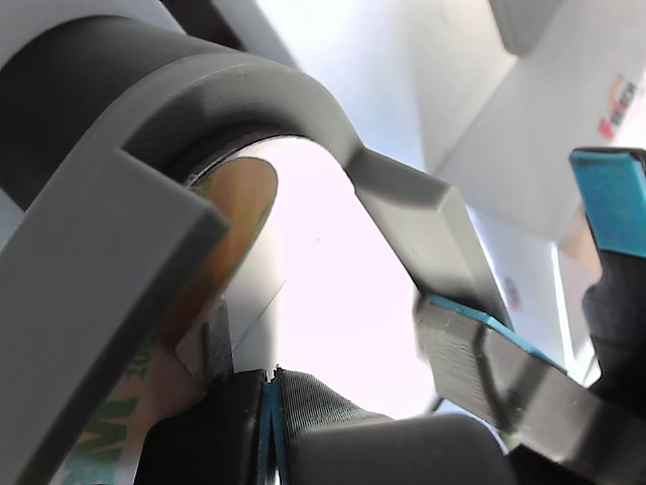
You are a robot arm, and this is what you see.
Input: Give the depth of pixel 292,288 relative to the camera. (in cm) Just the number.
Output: 12.7
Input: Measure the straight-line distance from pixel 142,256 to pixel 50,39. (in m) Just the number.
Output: 0.071
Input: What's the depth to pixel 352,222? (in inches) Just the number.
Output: 5.2
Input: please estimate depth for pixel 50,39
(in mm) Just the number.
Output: 124
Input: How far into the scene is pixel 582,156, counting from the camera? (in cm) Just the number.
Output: 17.5
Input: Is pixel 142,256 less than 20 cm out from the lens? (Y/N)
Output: Y
